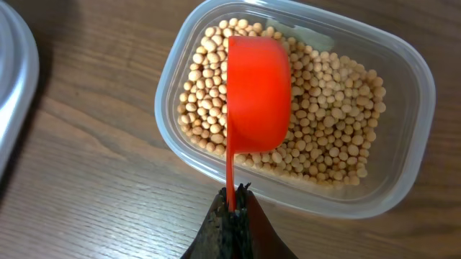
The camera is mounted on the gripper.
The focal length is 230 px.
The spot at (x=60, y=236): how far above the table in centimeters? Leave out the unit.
0.0
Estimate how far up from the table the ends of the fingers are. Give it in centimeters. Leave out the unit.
11.4
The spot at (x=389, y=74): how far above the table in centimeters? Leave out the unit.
5.9
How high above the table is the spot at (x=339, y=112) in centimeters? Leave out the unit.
4.4
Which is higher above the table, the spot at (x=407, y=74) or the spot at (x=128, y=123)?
spot at (x=407, y=74)
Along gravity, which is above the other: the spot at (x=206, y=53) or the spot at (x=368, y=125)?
spot at (x=206, y=53)
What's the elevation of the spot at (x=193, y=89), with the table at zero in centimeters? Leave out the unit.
5.9
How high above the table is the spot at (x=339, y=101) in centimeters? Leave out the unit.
4.4
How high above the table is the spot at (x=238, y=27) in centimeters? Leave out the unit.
5.8
